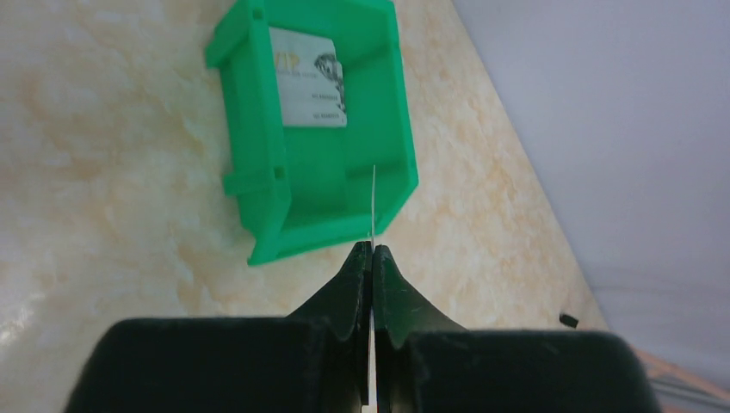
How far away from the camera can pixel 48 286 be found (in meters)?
0.198

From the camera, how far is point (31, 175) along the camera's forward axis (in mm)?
196

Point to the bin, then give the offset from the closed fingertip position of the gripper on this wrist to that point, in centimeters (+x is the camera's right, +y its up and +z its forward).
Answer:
(259,172), offset (-6.4, 3.9, 6.6)

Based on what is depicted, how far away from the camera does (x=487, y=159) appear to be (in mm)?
504

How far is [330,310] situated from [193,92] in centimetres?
23.0

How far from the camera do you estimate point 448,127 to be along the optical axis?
1.469 ft

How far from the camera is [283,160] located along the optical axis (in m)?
0.205

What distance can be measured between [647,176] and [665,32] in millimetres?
203

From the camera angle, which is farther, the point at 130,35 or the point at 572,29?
the point at 572,29

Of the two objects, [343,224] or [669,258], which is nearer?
[343,224]

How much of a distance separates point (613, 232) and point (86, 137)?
0.699 metres

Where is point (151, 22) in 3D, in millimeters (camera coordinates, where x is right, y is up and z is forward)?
(-143, 119, 239)

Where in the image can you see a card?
[373, 203]

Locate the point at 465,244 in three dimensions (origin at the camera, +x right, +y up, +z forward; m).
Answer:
(0.116, -0.047, 0.457)

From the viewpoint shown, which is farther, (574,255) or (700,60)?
(574,255)

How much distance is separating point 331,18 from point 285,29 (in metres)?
0.036

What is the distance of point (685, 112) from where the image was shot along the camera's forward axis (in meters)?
0.427

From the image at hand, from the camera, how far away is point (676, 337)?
2.377 ft

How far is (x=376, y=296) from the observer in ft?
0.301
